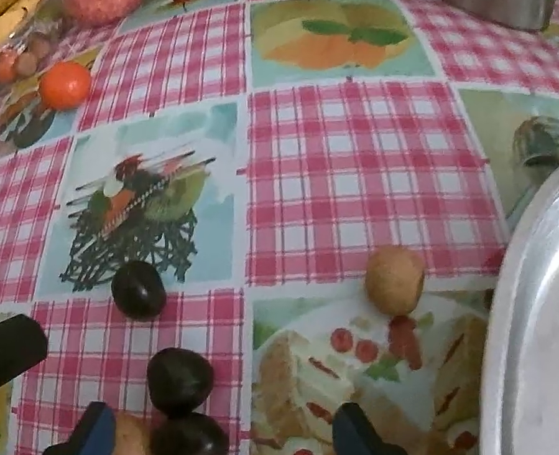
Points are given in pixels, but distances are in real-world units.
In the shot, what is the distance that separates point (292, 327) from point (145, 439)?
2.94 inches

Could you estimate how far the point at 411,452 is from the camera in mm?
122

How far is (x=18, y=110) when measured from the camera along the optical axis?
276mm

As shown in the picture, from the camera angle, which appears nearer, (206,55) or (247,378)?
(247,378)

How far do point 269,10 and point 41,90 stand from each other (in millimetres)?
181

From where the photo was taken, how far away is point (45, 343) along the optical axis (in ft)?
0.38

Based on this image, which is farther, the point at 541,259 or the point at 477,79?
the point at 477,79

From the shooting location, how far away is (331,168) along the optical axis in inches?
7.38

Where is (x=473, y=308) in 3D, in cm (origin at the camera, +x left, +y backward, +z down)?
(-8.4, -14.6, 3.0)

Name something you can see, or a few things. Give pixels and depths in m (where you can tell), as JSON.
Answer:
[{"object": "small tan fruit", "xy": [130, 445], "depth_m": 0.117}, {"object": "silver plate", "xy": [553, 281]}, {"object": "dark plum", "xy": [190, 449], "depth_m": 0.114}, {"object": "loose orange", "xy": [64, 84], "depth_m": 0.231}]

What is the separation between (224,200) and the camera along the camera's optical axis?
18.8 centimetres

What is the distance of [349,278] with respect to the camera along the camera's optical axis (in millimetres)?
160

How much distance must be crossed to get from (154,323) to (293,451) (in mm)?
84

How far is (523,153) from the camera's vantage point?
18.0cm

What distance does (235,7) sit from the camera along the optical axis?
28.2 cm

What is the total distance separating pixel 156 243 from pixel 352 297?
98 millimetres

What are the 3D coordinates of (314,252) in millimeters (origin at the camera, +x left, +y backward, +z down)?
(-15, -168, 11)

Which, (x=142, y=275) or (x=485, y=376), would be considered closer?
(x=485, y=376)
